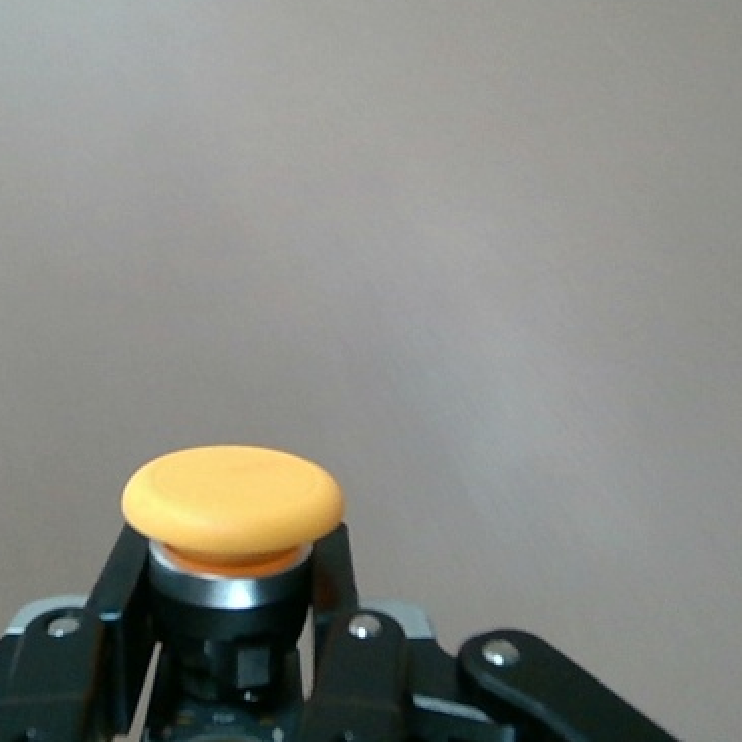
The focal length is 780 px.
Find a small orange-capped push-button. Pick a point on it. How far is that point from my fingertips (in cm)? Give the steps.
Where the fingertips would meet: pixel (233, 596), depth ~ 16.4 cm
Small orange-capped push-button: pixel (232, 505), depth ~ 12.5 cm
Forward = object depth - fingertip depth = 12.5 - 16.4 = -3.9 cm
Right of the fingertips ~ 0.2 cm
Down from the fingertips ~ -3.0 cm
Total distance = sqrt(forward**2 + right**2 + down**2) = sqrt((-3.9)**2 + 0.2**2 + (-3.0)**2) = 4.9 cm
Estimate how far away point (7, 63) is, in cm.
49.2
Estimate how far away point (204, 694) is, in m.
0.127
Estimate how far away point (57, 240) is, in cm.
39.9
